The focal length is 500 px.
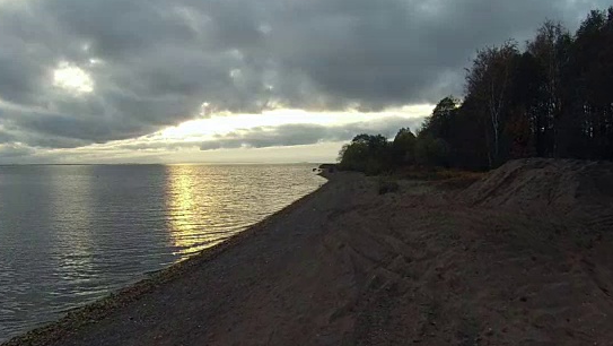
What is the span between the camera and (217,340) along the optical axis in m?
11.7

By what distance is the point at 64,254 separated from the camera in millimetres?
27671

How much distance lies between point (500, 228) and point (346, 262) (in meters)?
5.12

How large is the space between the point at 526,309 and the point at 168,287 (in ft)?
42.7

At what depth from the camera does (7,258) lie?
26.9 m

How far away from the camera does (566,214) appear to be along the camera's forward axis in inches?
767

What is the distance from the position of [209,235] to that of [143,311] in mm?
19020

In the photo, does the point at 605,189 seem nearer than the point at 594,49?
Yes

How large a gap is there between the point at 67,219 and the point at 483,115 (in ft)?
152

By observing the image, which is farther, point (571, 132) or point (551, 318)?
point (571, 132)

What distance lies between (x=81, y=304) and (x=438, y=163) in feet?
194

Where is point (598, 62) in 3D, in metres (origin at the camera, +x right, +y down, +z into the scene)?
(17.54, -6.62, 30.14)

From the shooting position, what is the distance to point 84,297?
751 inches

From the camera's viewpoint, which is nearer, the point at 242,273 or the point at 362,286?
the point at 362,286

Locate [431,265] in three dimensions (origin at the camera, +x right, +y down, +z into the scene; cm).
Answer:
(350, 257, 1403)

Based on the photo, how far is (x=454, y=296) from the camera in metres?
11.5

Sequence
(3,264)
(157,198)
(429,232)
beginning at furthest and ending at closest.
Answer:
(157,198) → (3,264) → (429,232)

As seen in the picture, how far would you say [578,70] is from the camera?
3775 centimetres

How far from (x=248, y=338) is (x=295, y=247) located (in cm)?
1154

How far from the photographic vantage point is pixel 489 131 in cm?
6122

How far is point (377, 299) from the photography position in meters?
12.2

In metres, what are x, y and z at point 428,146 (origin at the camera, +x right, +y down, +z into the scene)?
(17.12, -3.75, 70.20)

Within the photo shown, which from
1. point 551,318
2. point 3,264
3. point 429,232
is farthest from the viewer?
point 3,264
